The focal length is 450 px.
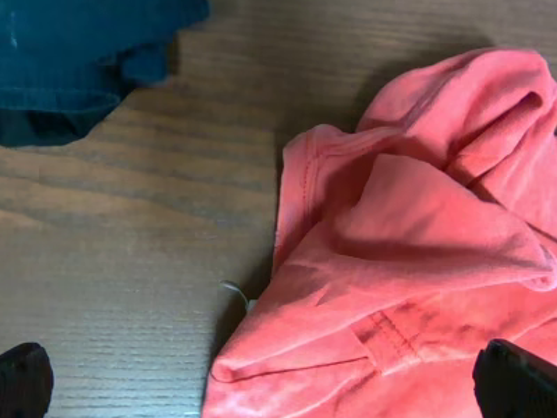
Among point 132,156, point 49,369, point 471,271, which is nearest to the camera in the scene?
point 49,369

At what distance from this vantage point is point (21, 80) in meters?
0.161

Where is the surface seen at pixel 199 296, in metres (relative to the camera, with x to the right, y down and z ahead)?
(-0.042, 0.046, 0.241)

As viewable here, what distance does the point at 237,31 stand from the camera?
26.3 centimetres

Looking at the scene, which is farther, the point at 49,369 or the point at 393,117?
the point at 393,117

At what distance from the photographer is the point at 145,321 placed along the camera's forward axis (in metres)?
0.235

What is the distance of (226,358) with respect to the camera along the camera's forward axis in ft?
0.698

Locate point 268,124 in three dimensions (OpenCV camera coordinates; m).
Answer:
(-0.006, -0.048, 0.259)

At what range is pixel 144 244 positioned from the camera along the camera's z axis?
9.45 inches

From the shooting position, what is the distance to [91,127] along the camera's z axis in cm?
22.2

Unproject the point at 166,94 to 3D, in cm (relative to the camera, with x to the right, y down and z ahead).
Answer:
(-6.3, -6.4, 25.1)

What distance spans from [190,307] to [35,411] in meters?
0.152

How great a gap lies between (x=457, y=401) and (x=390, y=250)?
3.27 inches

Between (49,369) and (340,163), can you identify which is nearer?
(49,369)

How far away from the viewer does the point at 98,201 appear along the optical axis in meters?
0.239

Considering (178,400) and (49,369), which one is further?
(178,400)

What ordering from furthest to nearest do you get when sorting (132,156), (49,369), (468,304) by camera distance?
(132,156)
(468,304)
(49,369)

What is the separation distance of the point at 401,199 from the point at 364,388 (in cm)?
9.3

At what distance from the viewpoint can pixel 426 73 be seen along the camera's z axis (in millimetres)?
249

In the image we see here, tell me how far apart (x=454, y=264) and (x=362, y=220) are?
0.044 metres

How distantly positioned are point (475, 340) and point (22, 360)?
0.198 metres

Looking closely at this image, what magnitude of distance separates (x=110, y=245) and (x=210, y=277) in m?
0.056

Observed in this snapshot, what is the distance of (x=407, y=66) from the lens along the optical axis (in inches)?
10.90
